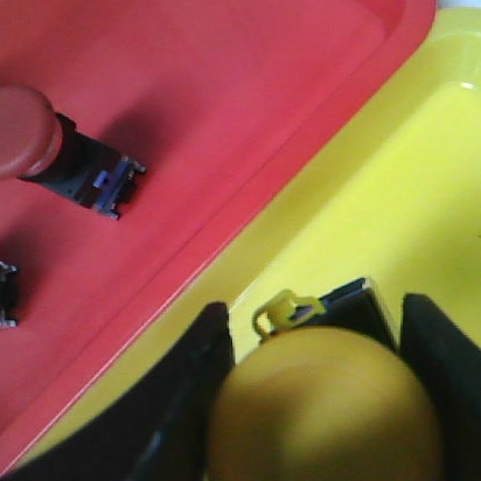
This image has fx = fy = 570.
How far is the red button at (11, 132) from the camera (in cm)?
22.8
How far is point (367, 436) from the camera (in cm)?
8.3
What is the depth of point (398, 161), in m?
0.269
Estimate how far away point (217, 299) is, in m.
0.256
